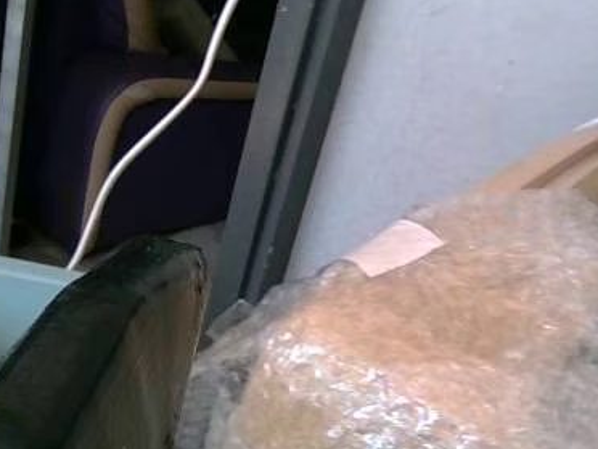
So how much further back is the surface at (222, 350) than the surface at (359, 338), then? Tell me briefly.
It's 2.0 in deeper.
how far is the surface at (349, 66) from the surface at (568, 94) in real life
Tell me briefly.
Around 10.8 in.
Can you tell me whether the surface at (534, 290) or the surface at (431, 424) is closer to the camera? Tell me briefly.
Pretty sure it's the surface at (431, 424).
Calculate the distance from the surface at (431, 424) to the surface at (457, 82). Tell me briefly.
I get 24.3 in.
I'm checking: the surface at (349, 66) further than 46 in from the camera? Return a boolean.
false
I need the actual distance from the surface at (359, 338) to the surface at (222, 350), not the on-screen one. Tell me briefly.
I'd say 2.9 in.
does the surface at (568, 94) exceed 20 in in distance from the camera
Return a boolean.
true
What's the z-distance of the surface at (457, 82) from the camera? Tell me briefly.
29.5 in.
